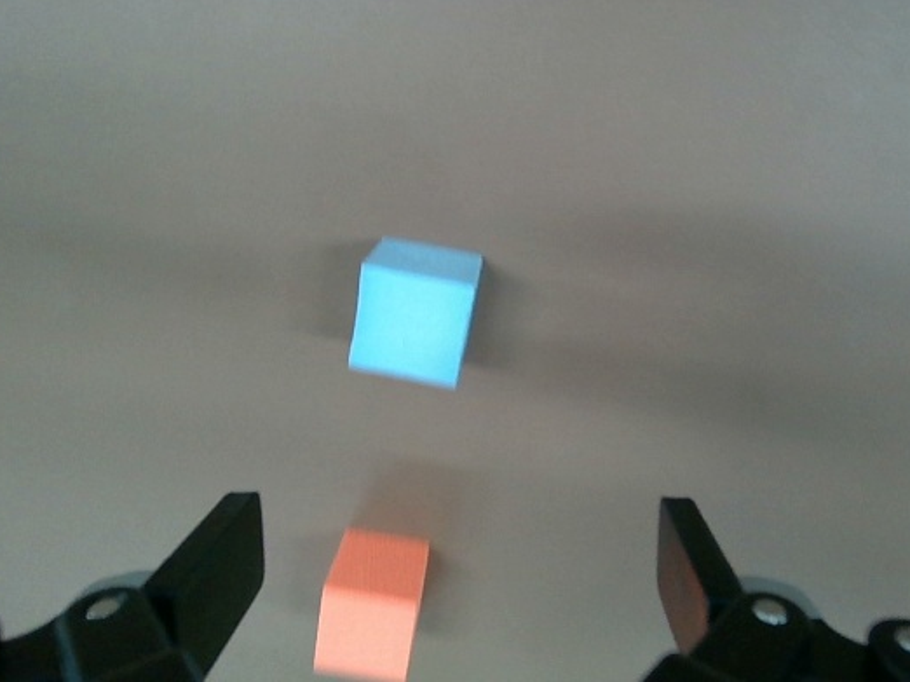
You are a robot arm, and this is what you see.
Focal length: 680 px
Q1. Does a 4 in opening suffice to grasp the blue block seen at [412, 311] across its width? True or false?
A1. True.

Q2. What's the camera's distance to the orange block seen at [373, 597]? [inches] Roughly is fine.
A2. Maybe 17 in.

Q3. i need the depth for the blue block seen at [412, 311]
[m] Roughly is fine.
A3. Close to 0.36 m.

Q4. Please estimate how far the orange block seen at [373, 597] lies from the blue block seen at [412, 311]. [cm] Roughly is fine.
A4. Around 20 cm.

